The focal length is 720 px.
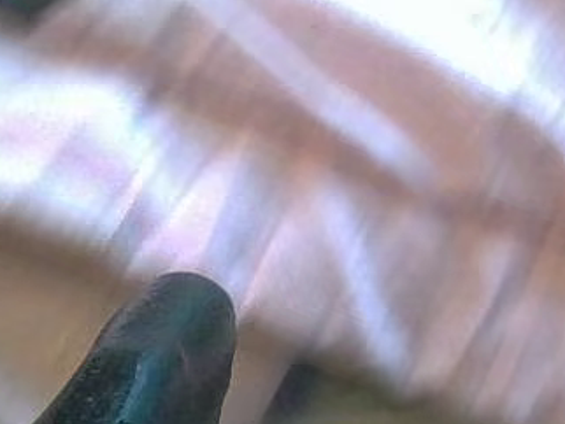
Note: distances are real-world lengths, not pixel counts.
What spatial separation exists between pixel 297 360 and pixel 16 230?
0.232 feet

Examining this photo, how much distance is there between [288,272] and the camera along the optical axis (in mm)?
173

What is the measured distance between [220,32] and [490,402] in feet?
0.392

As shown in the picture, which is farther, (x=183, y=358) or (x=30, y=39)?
(x=30, y=39)

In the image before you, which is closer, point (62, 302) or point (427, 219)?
point (62, 302)

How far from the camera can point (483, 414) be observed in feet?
0.600

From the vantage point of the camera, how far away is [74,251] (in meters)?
0.157

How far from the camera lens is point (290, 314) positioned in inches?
6.76

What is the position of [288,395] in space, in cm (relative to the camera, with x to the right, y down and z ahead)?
(0.1, 5.0, 19.1)

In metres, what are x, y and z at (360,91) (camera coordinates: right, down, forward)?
(0.020, -0.031, 0.188)

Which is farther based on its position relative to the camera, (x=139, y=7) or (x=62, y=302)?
(x=139, y=7)

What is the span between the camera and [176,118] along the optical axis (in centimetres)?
17.5

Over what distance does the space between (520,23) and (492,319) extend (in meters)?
0.095

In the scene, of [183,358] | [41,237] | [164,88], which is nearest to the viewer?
[183,358]

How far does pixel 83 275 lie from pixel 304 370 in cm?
6.0

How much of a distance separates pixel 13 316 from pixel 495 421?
0.402ft

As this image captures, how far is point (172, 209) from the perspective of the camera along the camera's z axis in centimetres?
16.7

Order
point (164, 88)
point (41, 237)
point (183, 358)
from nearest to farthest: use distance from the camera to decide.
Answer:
point (183, 358)
point (41, 237)
point (164, 88)

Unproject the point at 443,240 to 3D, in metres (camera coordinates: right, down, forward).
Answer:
(0.042, 0.008, 0.185)

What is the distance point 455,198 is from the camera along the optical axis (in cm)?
18.6

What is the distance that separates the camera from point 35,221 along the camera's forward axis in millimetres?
155

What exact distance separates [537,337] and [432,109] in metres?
0.068

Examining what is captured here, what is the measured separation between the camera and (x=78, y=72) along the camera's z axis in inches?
6.77
